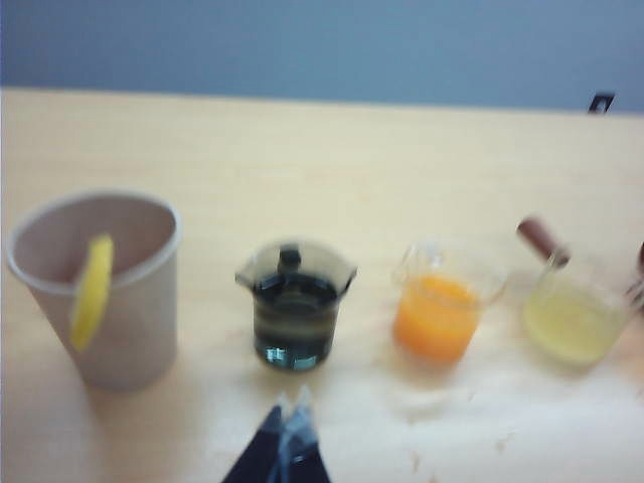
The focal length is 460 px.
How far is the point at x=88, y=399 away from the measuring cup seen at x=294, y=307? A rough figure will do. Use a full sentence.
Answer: distance from the point at x=88, y=399 to the measuring cup seen at x=294, y=307 is roughly 12 cm
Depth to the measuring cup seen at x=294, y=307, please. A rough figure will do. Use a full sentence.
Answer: The range from the camera to the measuring cup seen at x=294, y=307 is 25 cm.
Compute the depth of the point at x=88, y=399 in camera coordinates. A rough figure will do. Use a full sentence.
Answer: The z-distance from the camera to the point at x=88, y=399 is 25 cm.
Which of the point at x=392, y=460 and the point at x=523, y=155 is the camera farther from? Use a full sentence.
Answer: Of the pair the point at x=392, y=460 and the point at x=523, y=155, the one farther out is the point at x=523, y=155.
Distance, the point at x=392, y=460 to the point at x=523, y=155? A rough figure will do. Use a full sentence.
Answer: Taking depth into account, the point at x=392, y=460 and the point at x=523, y=155 are 43 cm apart.
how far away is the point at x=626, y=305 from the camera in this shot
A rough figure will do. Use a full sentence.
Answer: The distance between the lens and the point at x=626, y=305 is 35 cm.
